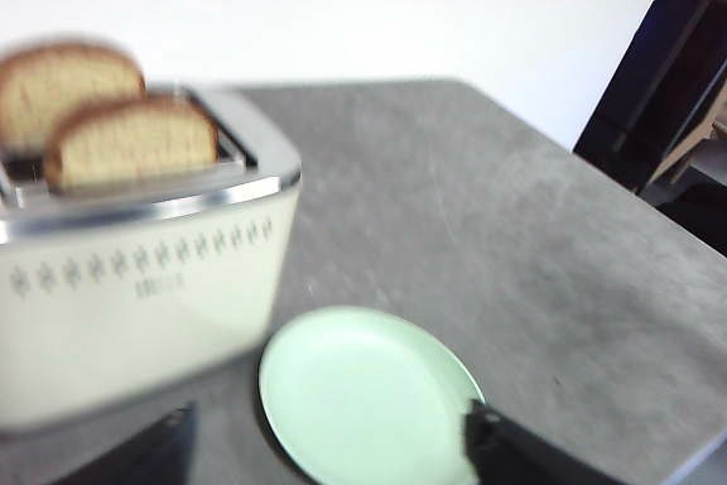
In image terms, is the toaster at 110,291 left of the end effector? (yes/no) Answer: Yes.
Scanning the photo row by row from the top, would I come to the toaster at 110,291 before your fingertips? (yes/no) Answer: Yes.
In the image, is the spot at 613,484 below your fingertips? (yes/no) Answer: Yes.
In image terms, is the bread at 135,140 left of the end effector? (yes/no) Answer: Yes.
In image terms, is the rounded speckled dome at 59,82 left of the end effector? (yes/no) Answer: Yes.
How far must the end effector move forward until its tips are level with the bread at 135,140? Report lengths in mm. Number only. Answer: 233
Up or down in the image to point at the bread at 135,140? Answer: up
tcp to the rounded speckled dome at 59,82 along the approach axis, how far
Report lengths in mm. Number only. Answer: 269
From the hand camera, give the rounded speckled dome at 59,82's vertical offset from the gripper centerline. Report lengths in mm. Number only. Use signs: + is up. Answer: +75
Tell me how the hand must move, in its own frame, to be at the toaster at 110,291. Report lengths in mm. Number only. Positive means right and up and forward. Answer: (-138, -46, +223)
